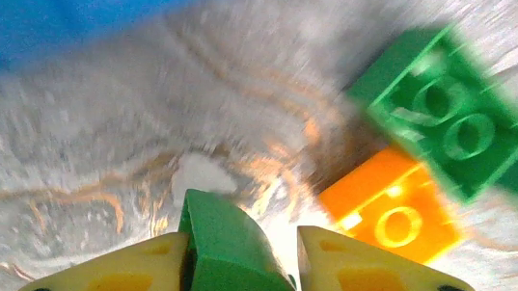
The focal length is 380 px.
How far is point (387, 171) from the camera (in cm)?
11.8
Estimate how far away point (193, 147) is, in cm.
12.6
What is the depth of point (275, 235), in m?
0.14
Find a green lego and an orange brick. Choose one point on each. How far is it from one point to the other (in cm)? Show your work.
Green lego: at (426, 94), depth: about 11.6 cm
Orange brick: at (386, 205), depth: about 11.6 cm
Offset in the image plane: about 3.6 cm
Depth offset = 11.6 - 11.6 = 0.0 cm
Distance = sqrt(offset in the image plane^2 + depth offset^2) = sqrt(3.6^2 + 0.0^2) = 3.6 cm
